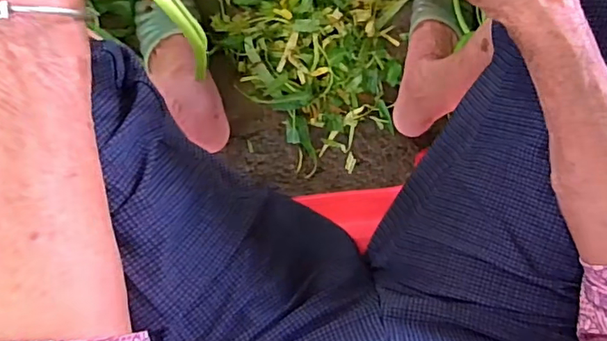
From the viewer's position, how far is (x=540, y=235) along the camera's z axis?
318 millimetres

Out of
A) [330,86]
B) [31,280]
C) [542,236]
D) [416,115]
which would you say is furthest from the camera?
[330,86]

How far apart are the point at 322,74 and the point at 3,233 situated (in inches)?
19.58

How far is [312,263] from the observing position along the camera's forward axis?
1.280ft

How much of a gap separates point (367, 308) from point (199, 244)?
0.119 m

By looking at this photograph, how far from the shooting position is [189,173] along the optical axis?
0.360 meters

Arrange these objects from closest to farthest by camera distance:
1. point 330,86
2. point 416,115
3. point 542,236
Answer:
point 542,236 < point 416,115 < point 330,86

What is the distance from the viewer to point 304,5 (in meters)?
0.679

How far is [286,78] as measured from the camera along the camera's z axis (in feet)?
2.283

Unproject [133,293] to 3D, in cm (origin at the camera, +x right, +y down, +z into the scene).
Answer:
(-9.7, 7.2, 31.3)

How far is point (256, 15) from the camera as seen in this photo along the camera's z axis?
2.263 ft

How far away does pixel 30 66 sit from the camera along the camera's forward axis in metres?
0.255

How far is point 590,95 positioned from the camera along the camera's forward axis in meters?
0.249

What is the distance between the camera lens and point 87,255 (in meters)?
0.274

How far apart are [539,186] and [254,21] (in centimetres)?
48.3

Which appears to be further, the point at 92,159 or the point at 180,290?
the point at 180,290

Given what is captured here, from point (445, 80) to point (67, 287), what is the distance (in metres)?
0.438

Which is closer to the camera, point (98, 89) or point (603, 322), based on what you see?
point (603, 322)

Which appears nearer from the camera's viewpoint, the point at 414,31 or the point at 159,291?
the point at 159,291

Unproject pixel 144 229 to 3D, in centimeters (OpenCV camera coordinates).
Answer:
(-9.2, 3.5, 31.7)

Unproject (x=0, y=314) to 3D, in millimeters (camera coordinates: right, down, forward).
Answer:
(-142, 69, 264)

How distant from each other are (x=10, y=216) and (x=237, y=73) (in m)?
0.486

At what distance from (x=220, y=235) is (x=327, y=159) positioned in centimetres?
40.0
